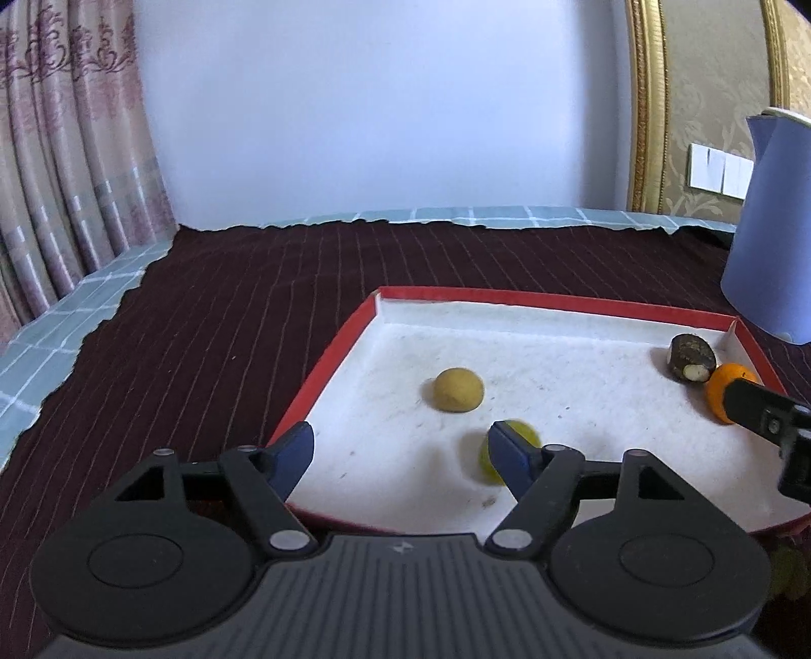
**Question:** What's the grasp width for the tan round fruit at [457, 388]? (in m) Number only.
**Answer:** 0.031

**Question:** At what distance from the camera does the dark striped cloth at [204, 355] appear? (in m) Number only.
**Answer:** 0.309

